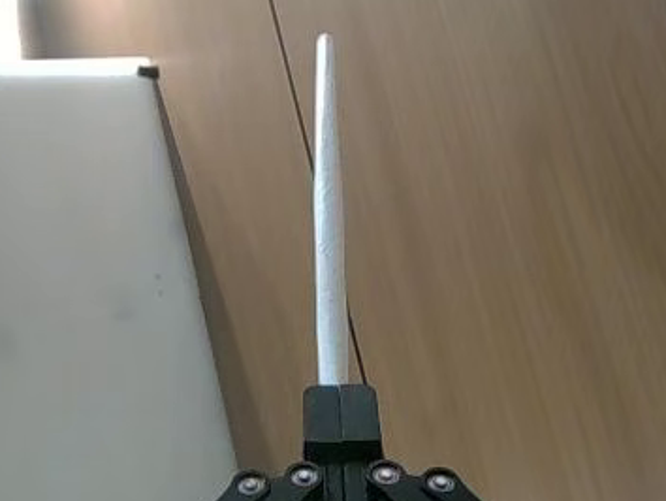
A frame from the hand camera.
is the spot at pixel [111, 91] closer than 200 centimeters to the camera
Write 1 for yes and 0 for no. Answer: 1
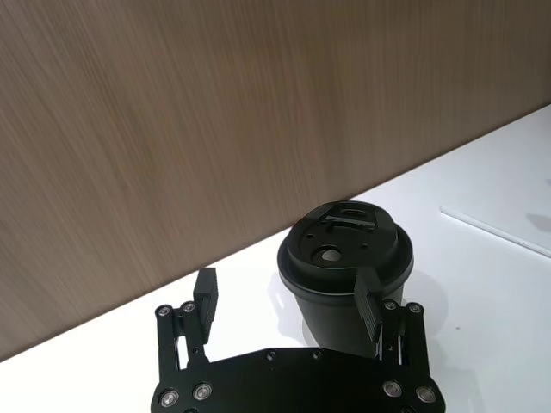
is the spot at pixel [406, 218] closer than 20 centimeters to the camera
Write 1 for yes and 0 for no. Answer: 0
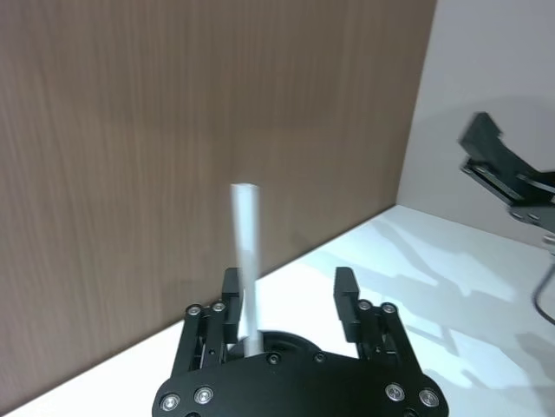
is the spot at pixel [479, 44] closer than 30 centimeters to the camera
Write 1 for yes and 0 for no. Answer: 0
